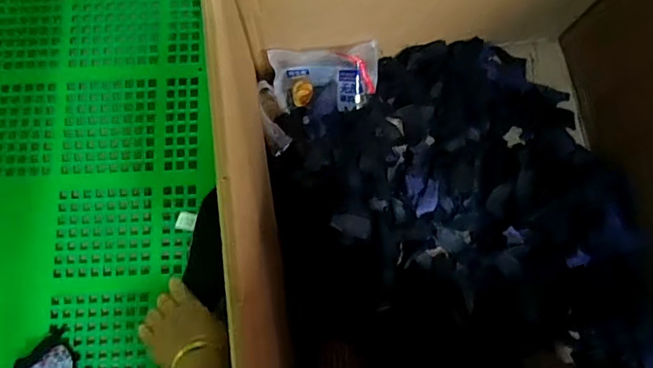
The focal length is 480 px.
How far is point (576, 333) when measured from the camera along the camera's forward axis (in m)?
0.637

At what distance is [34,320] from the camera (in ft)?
2.051

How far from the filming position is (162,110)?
68.2 cm

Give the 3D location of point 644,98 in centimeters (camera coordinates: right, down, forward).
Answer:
(37.0, -9.9, 56.0)

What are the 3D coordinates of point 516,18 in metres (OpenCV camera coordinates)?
(0.263, -0.229, 0.669)

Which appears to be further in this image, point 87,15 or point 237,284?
point 87,15

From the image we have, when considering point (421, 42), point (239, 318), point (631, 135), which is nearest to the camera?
point (239, 318)

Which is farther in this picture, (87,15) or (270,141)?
(87,15)

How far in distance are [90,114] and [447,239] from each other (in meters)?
0.532

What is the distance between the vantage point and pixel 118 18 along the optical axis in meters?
0.723

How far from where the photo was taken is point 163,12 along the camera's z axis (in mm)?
722

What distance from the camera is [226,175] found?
14.91 inches

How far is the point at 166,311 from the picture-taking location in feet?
1.786

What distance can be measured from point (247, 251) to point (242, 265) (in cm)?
1.6

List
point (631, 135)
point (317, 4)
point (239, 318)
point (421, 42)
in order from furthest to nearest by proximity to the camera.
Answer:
1. point (421, 42)
2. point (631, 135)
3. point (317, 4)
4. point (239, 318)

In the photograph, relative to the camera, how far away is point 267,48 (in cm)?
61.2

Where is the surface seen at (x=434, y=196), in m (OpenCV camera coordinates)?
(0.147, 0.017, 0.655)

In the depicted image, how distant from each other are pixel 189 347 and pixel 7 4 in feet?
1.996

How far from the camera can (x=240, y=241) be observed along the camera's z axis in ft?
1.239

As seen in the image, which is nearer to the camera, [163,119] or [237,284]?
[237,284]

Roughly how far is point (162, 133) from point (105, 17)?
0.214 meters

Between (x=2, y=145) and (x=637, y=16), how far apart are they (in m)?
0.830

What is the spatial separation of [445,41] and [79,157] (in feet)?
1.759
